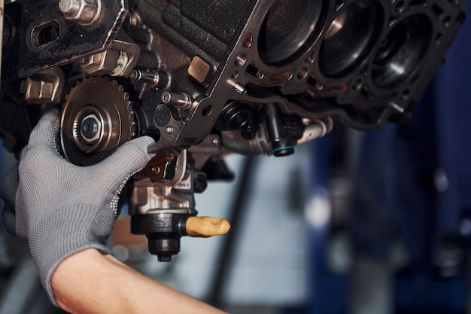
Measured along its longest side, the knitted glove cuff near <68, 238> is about 83 millimeters.
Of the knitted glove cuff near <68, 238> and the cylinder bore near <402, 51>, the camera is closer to the knitted glove cuff.
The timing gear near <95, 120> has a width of 86 millimeters.
